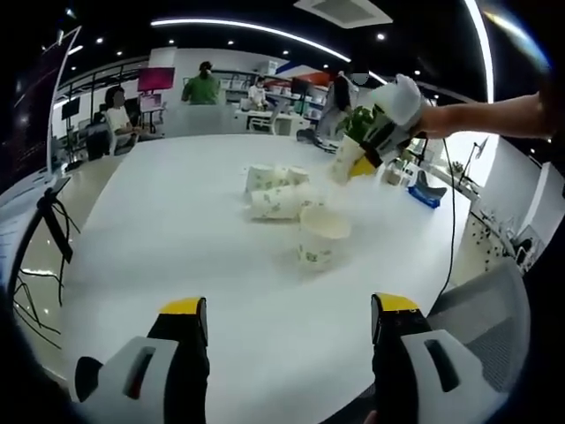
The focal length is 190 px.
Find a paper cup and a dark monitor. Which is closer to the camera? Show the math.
Paper cup: at (324, 229), depth ≈ 25.6 cm
Dark monitor: at (154, 79), depth ≈ 155.7 cm
Depths: 25.6 < 155.7
Answer: paper cup
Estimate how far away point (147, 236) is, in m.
0.272
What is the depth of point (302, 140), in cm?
111.4
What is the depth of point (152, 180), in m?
0.439
